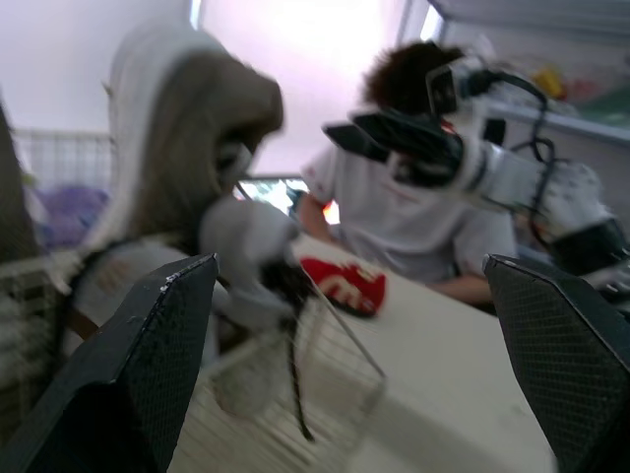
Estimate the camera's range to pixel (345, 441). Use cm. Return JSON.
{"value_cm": 36.1}

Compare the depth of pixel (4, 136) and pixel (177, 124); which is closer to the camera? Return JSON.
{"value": "pixel (4, 136)"}

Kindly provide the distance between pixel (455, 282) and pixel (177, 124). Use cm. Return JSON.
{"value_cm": 75.8}

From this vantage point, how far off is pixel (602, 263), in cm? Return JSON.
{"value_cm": 33.6}

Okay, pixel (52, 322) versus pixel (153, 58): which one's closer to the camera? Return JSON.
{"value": "pixel (52, 322)"}

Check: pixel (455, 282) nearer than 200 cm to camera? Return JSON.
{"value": true}

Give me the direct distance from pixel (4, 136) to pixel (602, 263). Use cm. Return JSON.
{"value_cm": 42.4}

